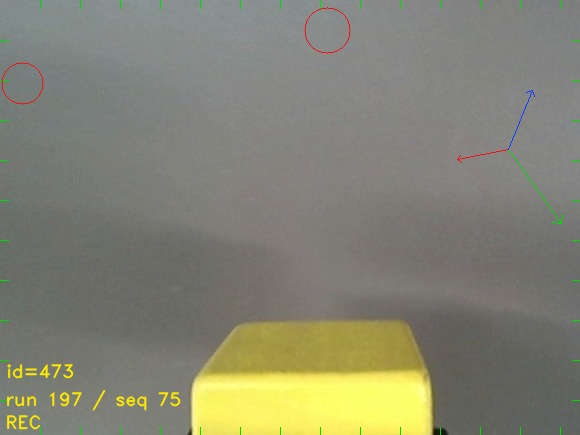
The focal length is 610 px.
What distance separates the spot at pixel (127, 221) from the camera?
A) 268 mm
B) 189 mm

A) 268 mm

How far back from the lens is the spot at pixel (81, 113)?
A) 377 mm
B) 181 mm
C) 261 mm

C) 261 mm

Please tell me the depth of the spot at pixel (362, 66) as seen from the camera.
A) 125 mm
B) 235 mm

B) 235 mm

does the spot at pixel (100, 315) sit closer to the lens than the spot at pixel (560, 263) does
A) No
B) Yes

A) No

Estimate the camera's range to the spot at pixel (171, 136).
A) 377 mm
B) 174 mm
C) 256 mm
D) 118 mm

C) 256 mm

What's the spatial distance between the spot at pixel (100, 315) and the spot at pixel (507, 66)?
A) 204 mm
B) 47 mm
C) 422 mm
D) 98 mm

A) 204 mm

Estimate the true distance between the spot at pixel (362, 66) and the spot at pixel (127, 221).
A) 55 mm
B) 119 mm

B) 119 mm

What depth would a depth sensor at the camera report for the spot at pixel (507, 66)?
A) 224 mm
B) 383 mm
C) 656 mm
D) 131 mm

A) 224 mm

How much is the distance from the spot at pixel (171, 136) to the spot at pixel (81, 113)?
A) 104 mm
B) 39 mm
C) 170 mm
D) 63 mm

B) 39 mm

